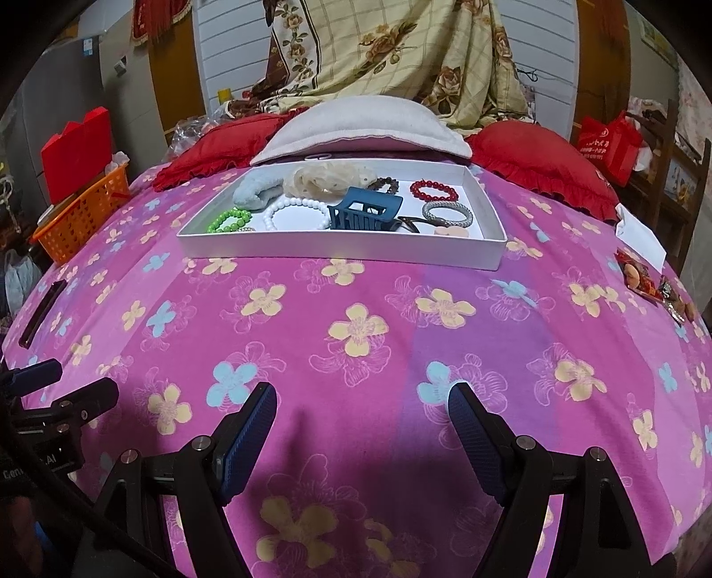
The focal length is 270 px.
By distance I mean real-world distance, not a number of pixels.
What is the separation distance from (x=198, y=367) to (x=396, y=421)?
14.3cm

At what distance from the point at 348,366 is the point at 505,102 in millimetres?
1117

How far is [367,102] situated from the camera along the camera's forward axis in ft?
1.44

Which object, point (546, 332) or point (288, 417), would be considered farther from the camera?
point (546, 332)

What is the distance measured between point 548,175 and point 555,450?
457mm

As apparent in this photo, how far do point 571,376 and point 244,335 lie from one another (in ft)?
0.78

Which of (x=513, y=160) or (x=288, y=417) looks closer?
(x=288, y=417)

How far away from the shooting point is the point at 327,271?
234mm

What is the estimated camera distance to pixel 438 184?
1.108ft

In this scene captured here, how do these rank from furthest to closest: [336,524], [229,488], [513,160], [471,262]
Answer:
[513,160] → [471,262] → [336,524] → [229,488]

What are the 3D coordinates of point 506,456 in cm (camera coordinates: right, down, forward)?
(4.3, 4.1, 6.4)

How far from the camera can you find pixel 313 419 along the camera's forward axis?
0.15 m

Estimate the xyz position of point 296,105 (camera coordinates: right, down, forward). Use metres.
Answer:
(-0.208, -0.711, 0.707)

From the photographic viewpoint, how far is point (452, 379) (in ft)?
0.52

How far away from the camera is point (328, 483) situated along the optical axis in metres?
0.12

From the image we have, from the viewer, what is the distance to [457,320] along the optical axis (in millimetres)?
190

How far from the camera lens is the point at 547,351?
16.3 centimetres

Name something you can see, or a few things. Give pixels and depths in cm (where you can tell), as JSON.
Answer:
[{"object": "silver bangle", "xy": [447, 214]}, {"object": "white bead bracelet", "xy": [294, 211]}, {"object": "red bead bracelet", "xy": [434, 190]}, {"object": "green bead bracelet", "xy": [229, 221]}, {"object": "shallow white tray", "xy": [338, 252], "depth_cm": 23.9}, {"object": "grey pillow", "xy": [356, 129], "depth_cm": 41.7}]
